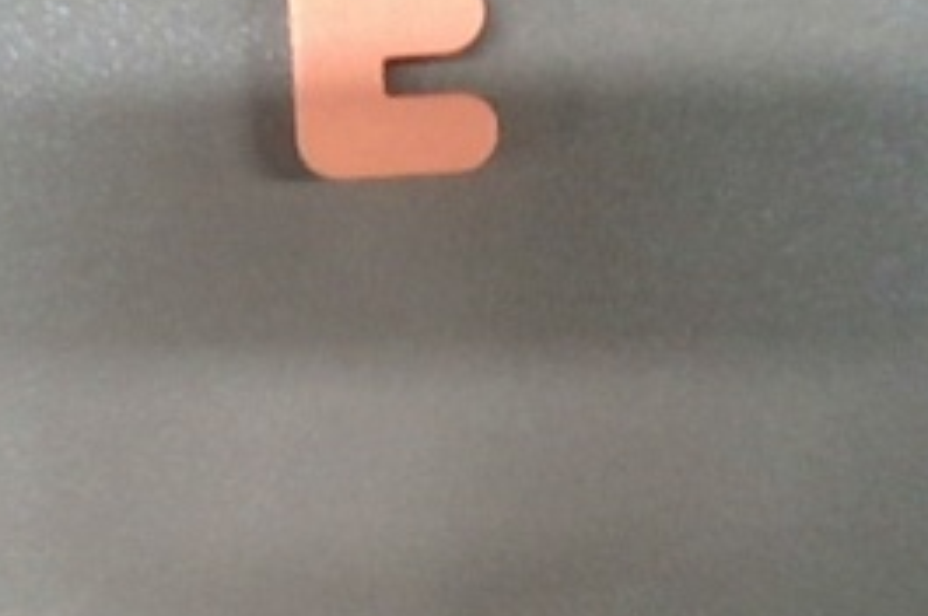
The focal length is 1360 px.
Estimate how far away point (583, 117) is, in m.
0.145
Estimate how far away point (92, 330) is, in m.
0.148
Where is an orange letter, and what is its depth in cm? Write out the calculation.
Location: (362, 19)
Edges: (292, 23), (484, 11)
Size in pixels = √((484 − 292)² + (23 − 11)²) = 192 px
Actual size ≈ 1.9 cm
Distance = focal length × actual size ÷ size in pixels = 1360 × 1.9 ÷ 192 = 13.5 cm
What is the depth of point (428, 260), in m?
0.147
